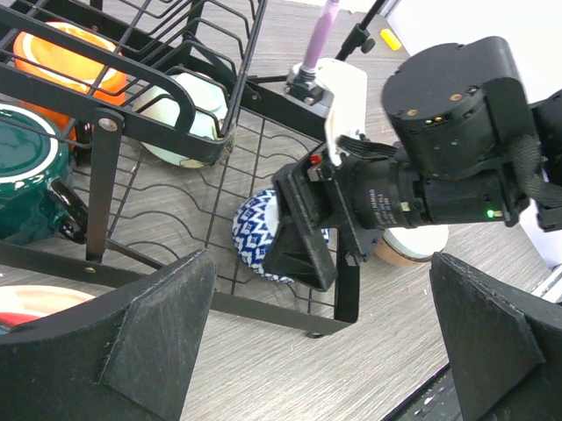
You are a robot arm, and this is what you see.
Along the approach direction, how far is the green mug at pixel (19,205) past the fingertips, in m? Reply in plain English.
The approach-axis offset between the TCP and the green mug at pixel (19,205) is 0.101 metres.

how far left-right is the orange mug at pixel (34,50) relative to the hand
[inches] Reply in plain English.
To be in line with the orange mug at pixel (34,50), the fingertips should slide 9.5 inches left.

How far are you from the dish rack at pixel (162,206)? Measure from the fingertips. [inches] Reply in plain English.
From the fingertips, the distance to the dish rack at pixel (162,206) comes to 12.4 inches.

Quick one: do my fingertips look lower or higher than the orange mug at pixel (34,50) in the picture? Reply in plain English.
The fingertips are lower in the picture.

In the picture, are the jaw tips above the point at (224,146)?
No.

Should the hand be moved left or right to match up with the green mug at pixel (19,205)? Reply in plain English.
The green mug at pixel (19,205) lies to the gripper's left.

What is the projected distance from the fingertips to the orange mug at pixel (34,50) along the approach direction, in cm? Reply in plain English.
Counting only the direction the gripper points, the orange mug at pixel (34,50) is ahead of the jaw tips by 22.3 centimetres.

